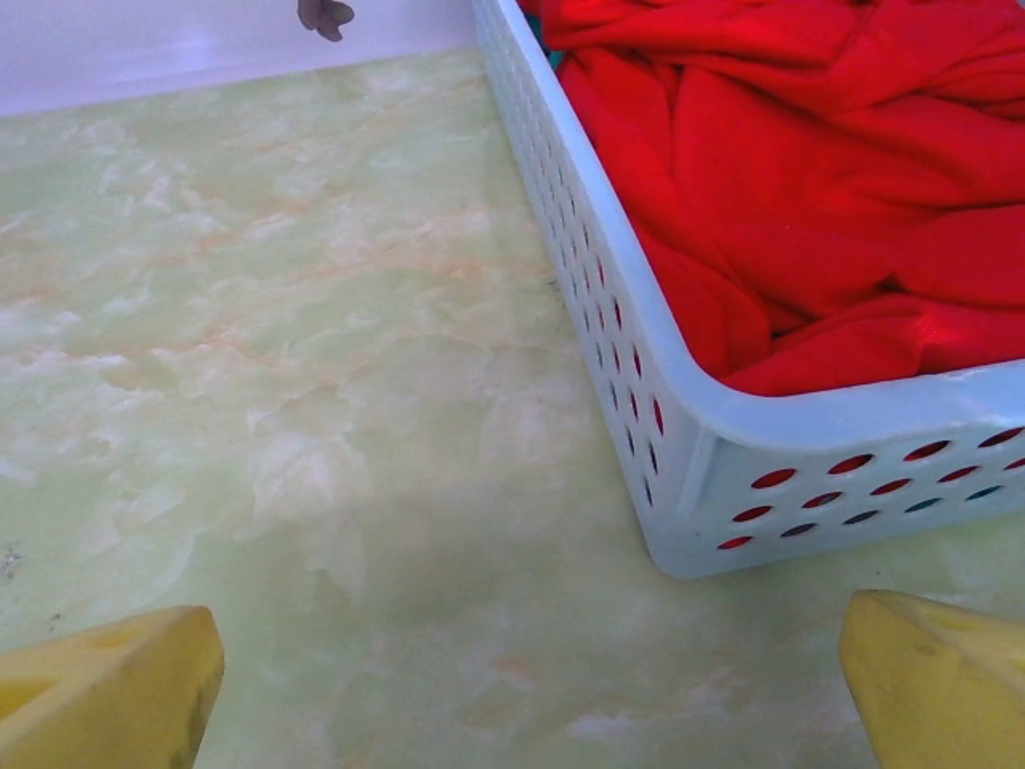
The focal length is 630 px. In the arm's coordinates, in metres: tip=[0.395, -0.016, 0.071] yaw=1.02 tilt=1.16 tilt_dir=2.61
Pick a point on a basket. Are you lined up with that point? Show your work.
Basket: pixel (705, 465)
Going straight down, the gripper lands at: (545, 729)
Offset right in the image ≈ 0.031 m
Offset up in the image ≈ 0.025 m
Image right, in the arm's axes = (cos(yaw), sin(yaw)) = (cos(1.02), sin(1.02)) = (0.523, 0.852)
Image up, in the arm's axes = (-sin(yaw), cos(yaw)) = (-0.852, 0.523)
Move = offset right * image right + offset up * image up = 0.031 * (0.523, 0.852) + 0.025 * (-0.852, 0.523) = (-0.005, 0.039) m
Goal = tip + move = (0.395, -0.016) + (-0.005, 0.039) = (0.390, 0.023) m
Length of the move = sqrt((-0.005)^2 + 0.039^2) = 0.039 m
Lined up (within 0.02 m)? 0.039 >= 0.02, so no
